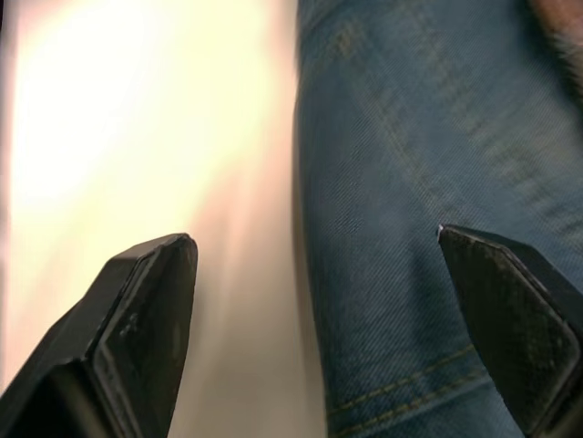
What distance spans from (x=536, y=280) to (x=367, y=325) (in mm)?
55

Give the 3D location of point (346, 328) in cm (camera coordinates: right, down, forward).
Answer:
(1.8, 3.6, 11.2)

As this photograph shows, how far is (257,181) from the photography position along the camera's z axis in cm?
18.2

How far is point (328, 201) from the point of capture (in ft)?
0.456

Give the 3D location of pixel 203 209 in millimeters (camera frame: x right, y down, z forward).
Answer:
(-44, -3, 180)

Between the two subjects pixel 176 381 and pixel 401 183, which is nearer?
pixel 176 381

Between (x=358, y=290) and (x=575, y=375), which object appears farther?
(x=358, y=290)

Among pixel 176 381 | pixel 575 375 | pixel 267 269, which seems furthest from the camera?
pixel 267 269

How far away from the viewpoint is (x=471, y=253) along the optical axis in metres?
0.084

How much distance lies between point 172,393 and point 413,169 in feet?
0.372

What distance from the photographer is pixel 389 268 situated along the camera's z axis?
11.6 cm

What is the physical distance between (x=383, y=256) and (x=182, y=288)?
66 mm

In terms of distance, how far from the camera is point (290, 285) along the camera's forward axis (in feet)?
0.485

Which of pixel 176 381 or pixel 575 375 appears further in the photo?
pixel 176 381

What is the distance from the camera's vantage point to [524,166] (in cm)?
13.8

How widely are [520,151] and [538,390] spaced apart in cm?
10.8

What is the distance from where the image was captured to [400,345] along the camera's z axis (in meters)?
0.104

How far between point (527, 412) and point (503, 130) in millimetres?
117

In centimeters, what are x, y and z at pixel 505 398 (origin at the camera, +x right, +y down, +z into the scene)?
(4.5, 3.8, 7.2)

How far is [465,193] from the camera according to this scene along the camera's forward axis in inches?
5.26

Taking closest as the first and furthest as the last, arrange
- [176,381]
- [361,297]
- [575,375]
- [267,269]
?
[575,375]
[176,381]
[361,297]
[267,269]

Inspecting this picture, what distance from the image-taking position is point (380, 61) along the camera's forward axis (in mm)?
167

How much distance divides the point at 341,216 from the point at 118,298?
0.087 metres
